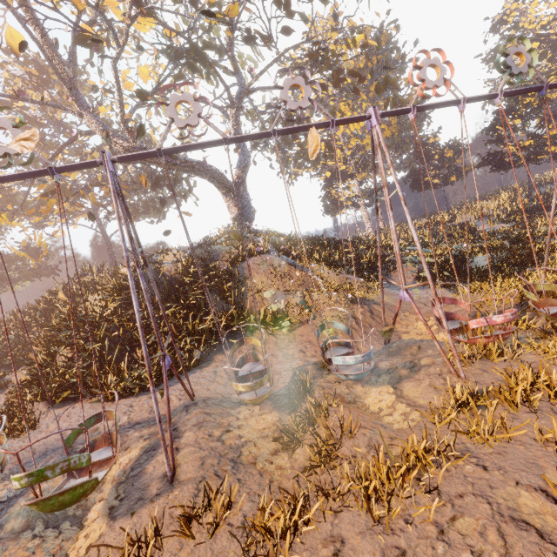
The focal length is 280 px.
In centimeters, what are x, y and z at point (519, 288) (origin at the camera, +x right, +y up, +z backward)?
(845, -35, -978)

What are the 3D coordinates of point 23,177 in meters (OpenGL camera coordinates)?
(-5.03, 2.00, -5.50)

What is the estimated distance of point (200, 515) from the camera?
4039mm

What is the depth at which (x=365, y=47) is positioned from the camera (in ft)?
54.2

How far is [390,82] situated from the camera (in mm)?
19859

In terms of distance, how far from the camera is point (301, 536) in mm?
3502

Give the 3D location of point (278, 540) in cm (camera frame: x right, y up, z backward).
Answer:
(-1, -310, -329)

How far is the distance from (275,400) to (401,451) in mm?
3838

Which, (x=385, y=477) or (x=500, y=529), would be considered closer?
(x=500, y=529)

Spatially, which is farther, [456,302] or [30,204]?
[30,204]

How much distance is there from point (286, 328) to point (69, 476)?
7.03m

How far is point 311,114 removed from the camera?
30703 millimetres

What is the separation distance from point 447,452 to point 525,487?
2.95ft

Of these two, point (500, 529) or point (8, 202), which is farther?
point (8, 202)

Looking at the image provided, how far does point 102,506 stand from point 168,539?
7.93 feet

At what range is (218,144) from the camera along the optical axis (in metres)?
6.07

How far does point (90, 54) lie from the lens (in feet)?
54.0

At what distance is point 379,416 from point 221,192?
1876 cm

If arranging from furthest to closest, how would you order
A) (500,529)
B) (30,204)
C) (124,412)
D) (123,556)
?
(30,204) → (124,412) → (123,556) → (500,529)

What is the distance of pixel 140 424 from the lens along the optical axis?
7.45 metres

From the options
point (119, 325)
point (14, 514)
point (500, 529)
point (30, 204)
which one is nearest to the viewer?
point (500, 529)

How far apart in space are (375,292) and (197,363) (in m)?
8.31

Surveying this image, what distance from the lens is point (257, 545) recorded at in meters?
3.50
